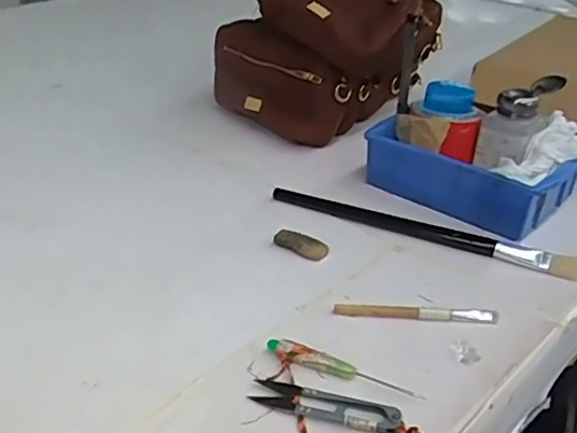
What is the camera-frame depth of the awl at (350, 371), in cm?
44.0
